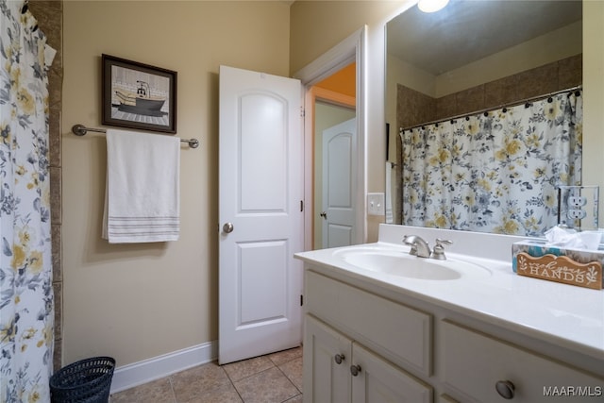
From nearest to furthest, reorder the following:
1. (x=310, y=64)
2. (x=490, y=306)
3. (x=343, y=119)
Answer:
(x=490, y=306)
(x=310, y=64)
(x=343, y=119)

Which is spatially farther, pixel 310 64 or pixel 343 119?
pixel 343 119

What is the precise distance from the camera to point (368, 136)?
1.43 meters

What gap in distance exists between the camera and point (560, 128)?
867 millimetres

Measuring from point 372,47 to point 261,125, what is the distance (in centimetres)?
81

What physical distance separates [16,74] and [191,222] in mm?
1003

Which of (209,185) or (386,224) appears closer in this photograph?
(386,224)

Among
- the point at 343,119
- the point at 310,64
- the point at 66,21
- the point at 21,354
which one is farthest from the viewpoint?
the point at 343,119

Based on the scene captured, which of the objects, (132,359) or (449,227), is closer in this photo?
(449,227)

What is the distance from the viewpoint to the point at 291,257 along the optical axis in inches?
74.9

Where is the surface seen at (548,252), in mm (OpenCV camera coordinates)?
(689, 142, 747)

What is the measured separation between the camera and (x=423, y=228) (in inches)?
47.2

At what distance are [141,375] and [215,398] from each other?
0.49m

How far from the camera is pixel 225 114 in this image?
5.58 ft

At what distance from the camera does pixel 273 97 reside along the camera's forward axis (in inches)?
73.0

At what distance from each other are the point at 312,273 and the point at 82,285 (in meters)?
1.28

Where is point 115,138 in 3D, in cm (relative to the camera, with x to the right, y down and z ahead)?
(-99, -33, 142)

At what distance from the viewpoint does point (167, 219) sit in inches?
60.9

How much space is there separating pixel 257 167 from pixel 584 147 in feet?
4.99

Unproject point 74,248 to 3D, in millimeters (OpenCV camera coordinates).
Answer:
(-1185, 245, 1391)

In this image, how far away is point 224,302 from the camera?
1.71 meters

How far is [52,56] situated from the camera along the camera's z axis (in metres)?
1.28

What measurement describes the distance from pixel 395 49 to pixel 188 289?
1.80 meters
